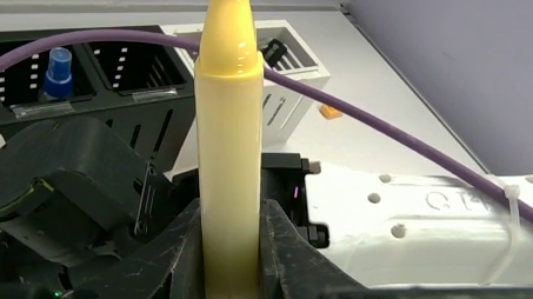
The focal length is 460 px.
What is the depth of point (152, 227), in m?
0.241
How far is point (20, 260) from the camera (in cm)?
25.3
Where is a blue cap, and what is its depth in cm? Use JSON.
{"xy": [57, 82], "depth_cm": 38.9}
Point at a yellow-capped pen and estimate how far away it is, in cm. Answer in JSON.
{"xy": [230, 61], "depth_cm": 9.0}
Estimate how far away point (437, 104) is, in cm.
91.4
